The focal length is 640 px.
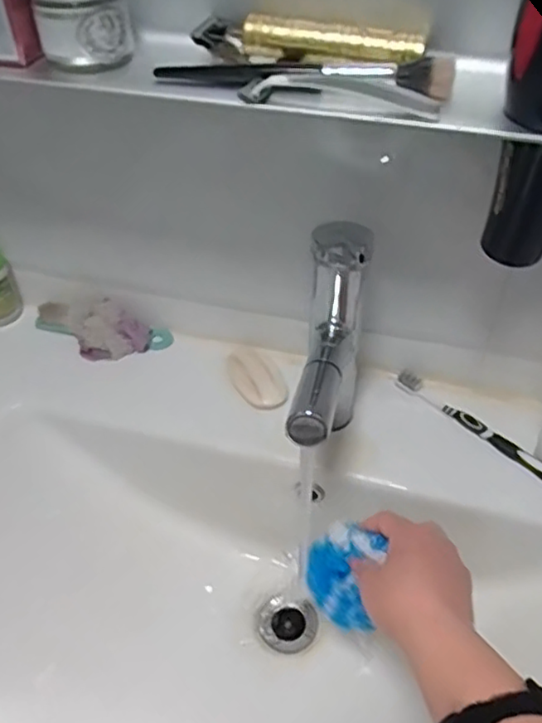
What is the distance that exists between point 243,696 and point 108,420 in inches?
11.83

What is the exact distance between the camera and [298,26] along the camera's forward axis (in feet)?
1.370

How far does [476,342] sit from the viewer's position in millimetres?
600

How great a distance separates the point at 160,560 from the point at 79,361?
227 mm

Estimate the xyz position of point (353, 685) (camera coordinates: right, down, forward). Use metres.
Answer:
(0.078, 0.305, 0.585)

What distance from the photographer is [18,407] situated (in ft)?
2.158

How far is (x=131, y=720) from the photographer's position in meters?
0.585

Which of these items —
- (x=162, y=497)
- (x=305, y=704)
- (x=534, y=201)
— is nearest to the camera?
(x=534, y=201)

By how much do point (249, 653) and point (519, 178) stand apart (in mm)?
489

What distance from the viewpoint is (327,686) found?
1.937 ft

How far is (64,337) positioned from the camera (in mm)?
700

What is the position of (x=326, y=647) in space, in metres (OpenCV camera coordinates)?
(0.055, 0.280, 0.613)

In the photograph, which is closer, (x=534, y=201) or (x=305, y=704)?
(x=534, y=201)

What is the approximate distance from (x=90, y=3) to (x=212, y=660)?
0.560 metres

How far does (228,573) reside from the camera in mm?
653

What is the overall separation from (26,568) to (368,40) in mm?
529

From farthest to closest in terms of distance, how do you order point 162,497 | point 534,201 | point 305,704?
point 162,497, point 305,704, point 534,201

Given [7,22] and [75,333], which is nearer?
[7,22]

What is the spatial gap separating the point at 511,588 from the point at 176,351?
400 mm

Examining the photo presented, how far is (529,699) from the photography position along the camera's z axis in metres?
0.315

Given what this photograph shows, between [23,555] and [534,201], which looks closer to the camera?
[534,201]

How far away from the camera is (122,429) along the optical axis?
0.644 meters

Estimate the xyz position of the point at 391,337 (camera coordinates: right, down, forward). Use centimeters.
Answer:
(11.8, -2.4, 62.9)
